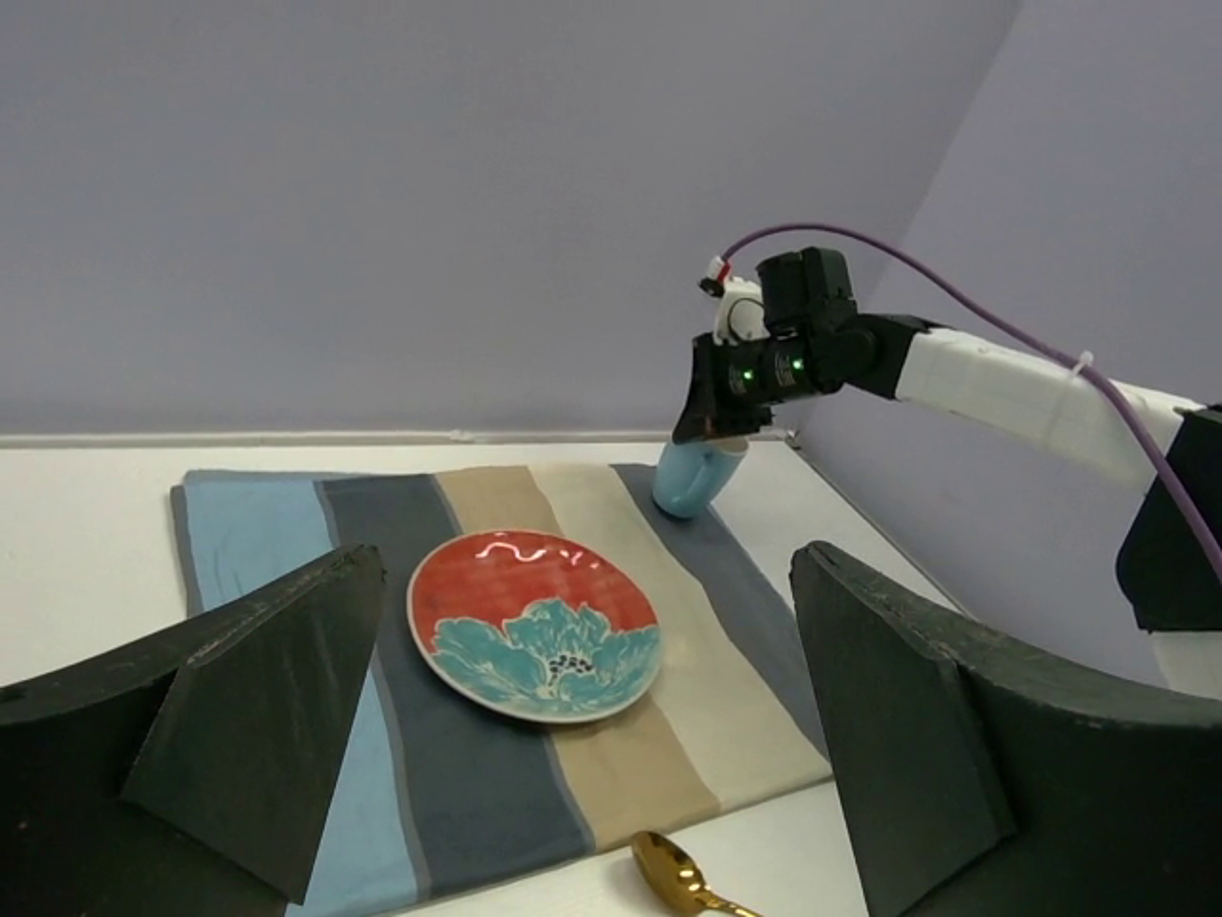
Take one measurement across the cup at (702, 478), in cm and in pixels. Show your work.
True size ~ 8.4 cm
Edge pixels: (654, 483), (732, 476)
Size in pixels = sqrt((732 - 654)**2 + (483 - 476)**2) = 78 px
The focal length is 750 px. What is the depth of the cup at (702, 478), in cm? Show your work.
Depth = focal length * true size / size in pixels = 750 * 8.4 / 78 = 80.8 cm
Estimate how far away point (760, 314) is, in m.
0.702
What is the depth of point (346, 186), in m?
0.654
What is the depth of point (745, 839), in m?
0.535
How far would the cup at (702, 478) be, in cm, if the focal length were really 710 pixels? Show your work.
Depth = focal length * true size / size in pixels = 710 * 8.4 / 78 = 76.5 cm
